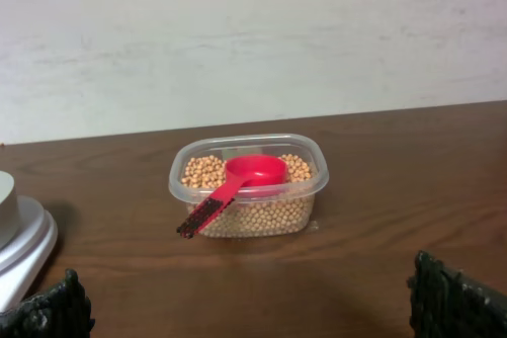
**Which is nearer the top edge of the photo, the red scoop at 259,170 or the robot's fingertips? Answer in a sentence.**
The red scoop at 259,170 is nearer the top of the photo than the robot's fingertips.

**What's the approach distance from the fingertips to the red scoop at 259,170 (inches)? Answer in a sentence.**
Projected onto the approach axis, the distance from the fingertips to the red scoop at 259,170 comes to 9.7in.

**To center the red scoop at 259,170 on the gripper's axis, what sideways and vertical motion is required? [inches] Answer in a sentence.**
To line the gripper up with the red scoop at 259,170 in its own frame, it should move 0.8in to the right and 2.5in down.

